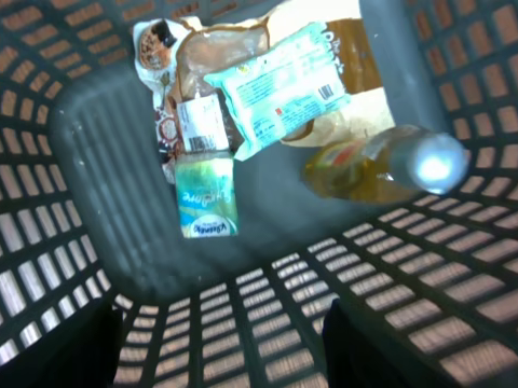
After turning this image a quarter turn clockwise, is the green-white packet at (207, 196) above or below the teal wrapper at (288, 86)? above
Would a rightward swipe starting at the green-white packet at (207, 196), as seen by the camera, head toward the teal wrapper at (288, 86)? yes
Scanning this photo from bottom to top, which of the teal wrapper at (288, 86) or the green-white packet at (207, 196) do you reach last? the teal wrapper
